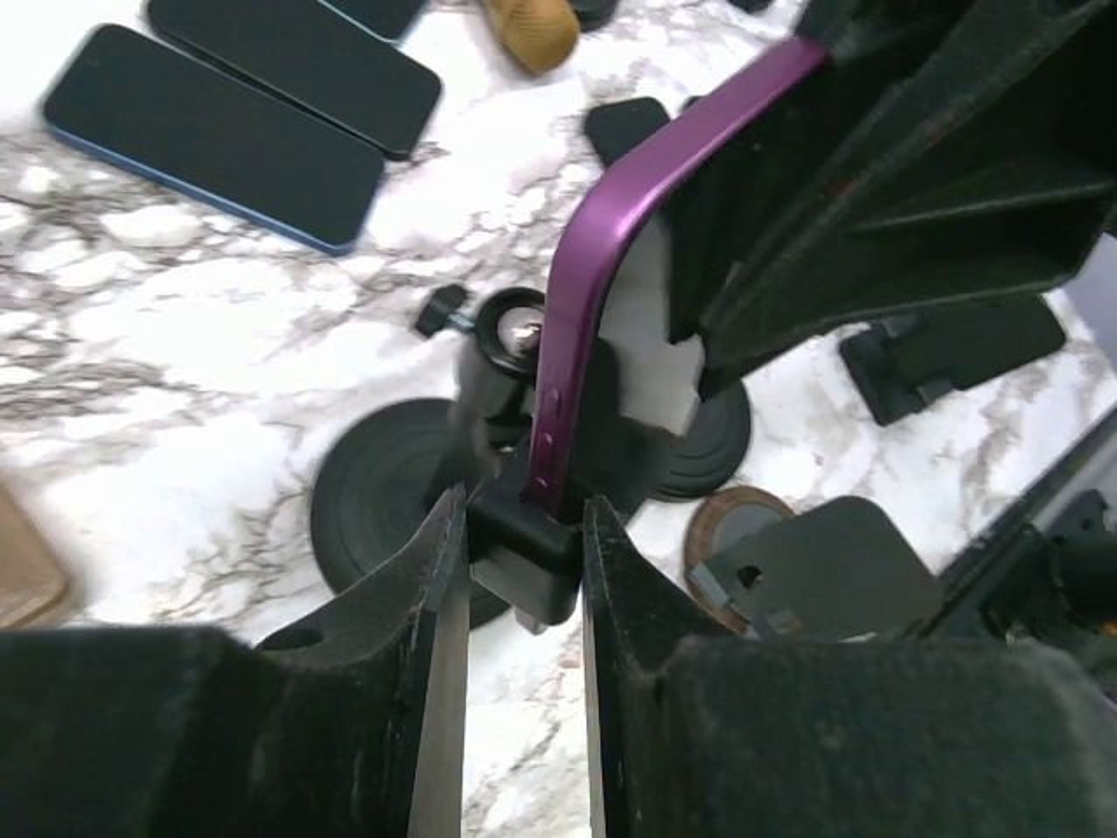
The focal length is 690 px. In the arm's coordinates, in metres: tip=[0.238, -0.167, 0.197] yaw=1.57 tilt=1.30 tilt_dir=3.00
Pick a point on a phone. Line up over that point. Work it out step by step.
Phone: at (145, 109)
Going straight down, the gripper lands at: (533, 513)
Offset right in the picture ≈ -0.134 m
Offset up in the picture ≈ 0.226 m
Picture right, in the arm's axes = (cos(yaw), sin(yaw)) = (cos(1.57), sin(1.57)) = (0.001, 1.000)
Picture up, in the arm's axes = (-sin(yaw), cos(yaw)) = (-1.000, 0.001)
Move = offset right * picture right + offset up * picture up = -0.134 * (0.001, 1.000) + 0.226 * (-1.000, 0.001) = (-0.226, -0.134) m
New position = tip + move = (0.238, -0.167) + (-0.226, -0.134) = (0.012, -0.301) m
Length of the move = sqrt((-0.226)^2 + (-0.134)^2) = 0.263 m
Lined up before the move (within 0.02 m)? 0.263 >= 0.02, so no
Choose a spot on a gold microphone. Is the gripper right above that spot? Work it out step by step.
Gold microphone: at (536, 30)
Going straight down, the gripper lands at: (533, 513)
Offset right in the picture ≈ 0.055 m
Offset up in the picture ≈ 0.345 m
Picture right, in the arm's axes = (cos(yaw), sin(yaw)) = (cos(1.57), sin(1.57)) = (0.001, 1.000)
Picture up, in the arm's axes = (-sin(yaw), cos(yaw)) = (-1.000, 0.001)
Move = offset right * picture right + offset up * picture up = 0.055 * (0.001, 1.000) + 0.345 * (-1.000, 0.001) = (-0.345, 0.055) m
New position = tip + move = (0.238, -0.167) + (-0.345, 0.055) = (-0.107, -0.112) m
Length of the move = sqrt((-0.345)^2 + 0.055^2) = 0.349 m
Lined up (within 0.02 m)? 0.349 >= 0.02, so no
